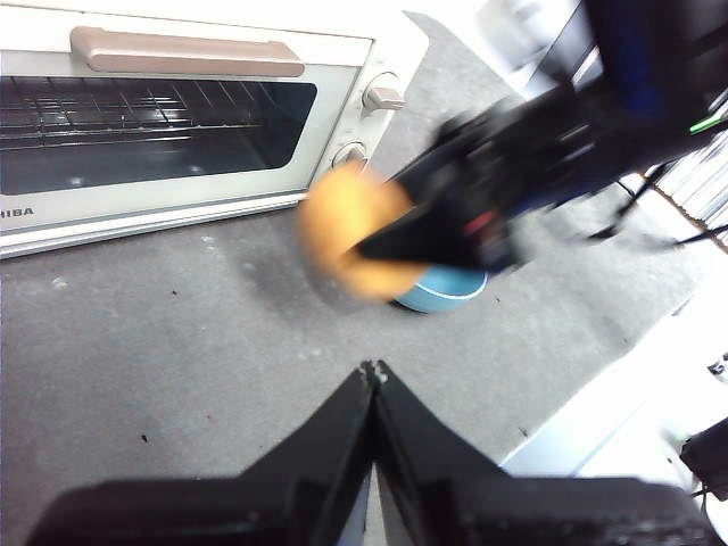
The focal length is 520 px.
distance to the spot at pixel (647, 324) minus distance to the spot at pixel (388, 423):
59 cm
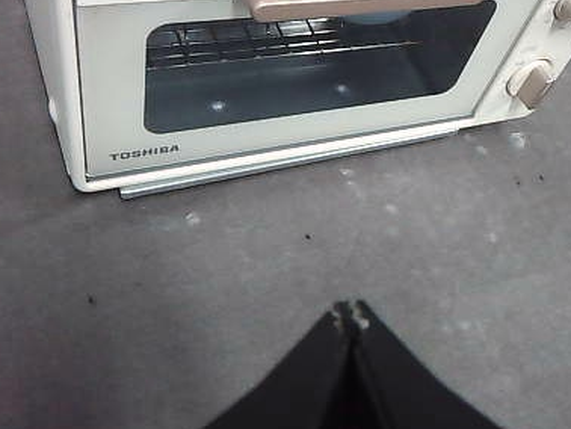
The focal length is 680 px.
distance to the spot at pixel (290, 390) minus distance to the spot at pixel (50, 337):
-32 cm
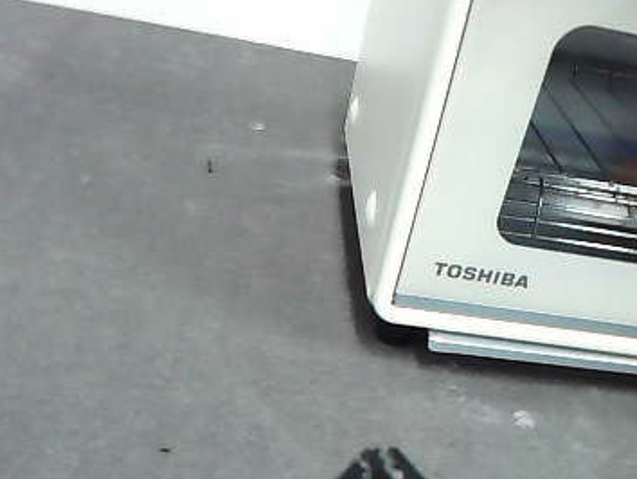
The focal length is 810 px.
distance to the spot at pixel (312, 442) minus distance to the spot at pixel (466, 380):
-5 cm
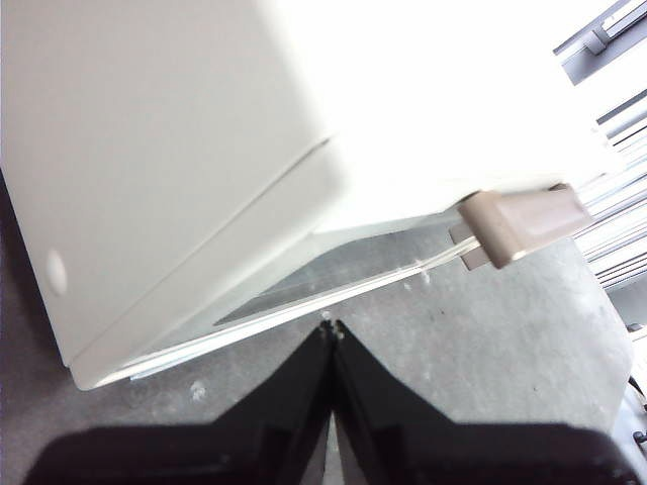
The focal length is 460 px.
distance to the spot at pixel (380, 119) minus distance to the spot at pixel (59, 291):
-7 cm
